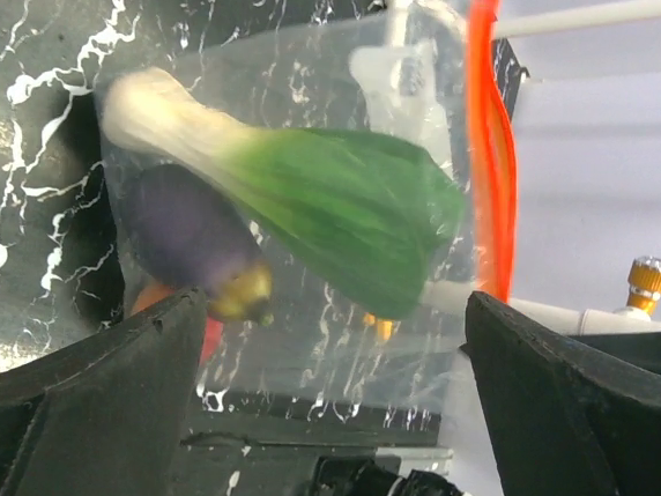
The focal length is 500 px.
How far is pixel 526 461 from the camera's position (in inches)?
4.05

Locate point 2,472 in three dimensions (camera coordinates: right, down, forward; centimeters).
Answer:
(-4.1, 2.8, 6.3)

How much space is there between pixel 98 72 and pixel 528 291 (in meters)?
0.772

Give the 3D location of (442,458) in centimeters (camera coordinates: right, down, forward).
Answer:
(19.5, 36.6, 86.5)

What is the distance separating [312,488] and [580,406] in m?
0.585

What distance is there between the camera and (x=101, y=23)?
0.349 metres

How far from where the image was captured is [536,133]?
973 mm

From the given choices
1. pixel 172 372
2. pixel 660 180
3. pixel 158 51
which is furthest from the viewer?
pixel 660 180

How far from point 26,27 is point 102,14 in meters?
0.053

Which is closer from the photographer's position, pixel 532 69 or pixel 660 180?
pixel 660 180

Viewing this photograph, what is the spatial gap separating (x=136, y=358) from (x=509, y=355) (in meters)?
0.081

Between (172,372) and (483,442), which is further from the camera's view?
(483,442)

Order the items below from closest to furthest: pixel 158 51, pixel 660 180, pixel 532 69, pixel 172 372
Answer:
pixel 172 372 → pixel 158 51 → pixel 660 180 → pixel 532 69

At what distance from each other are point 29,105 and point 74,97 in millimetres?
30

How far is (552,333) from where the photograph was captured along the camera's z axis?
0.107 metres

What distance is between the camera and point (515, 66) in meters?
0.946

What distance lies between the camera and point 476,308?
5.49 inches

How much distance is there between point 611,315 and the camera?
1.420 ft

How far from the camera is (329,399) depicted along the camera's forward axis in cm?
59.7

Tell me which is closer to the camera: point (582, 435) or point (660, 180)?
point (582, 435)

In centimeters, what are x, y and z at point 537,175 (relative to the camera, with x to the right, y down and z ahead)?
(39.8, -13.9, 94.5)

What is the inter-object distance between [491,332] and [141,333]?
0.083 meters

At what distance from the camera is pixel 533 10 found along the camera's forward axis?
2.799ft
